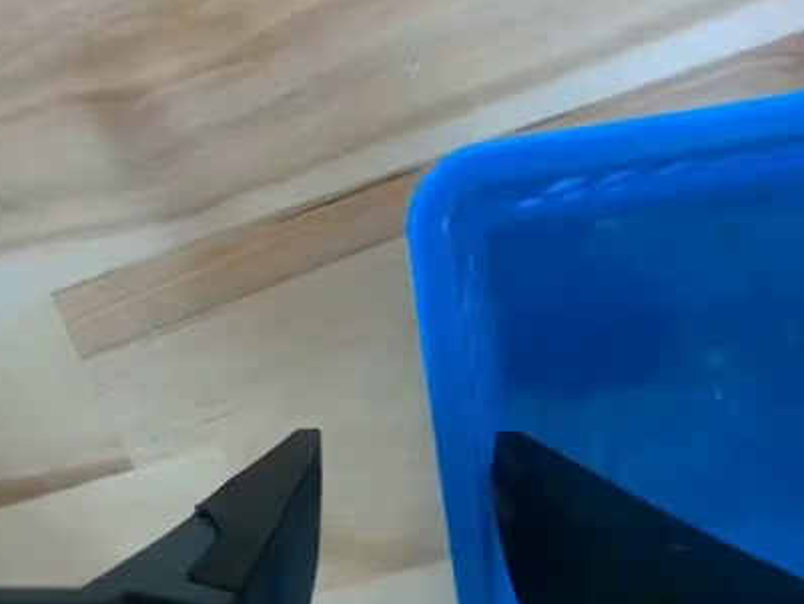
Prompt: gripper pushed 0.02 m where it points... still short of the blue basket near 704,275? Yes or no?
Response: Yes.

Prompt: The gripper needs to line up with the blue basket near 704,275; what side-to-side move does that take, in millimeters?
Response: Right 62 mm.

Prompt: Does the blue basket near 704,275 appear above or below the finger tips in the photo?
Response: Above.

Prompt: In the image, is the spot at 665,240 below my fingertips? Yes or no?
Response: No.

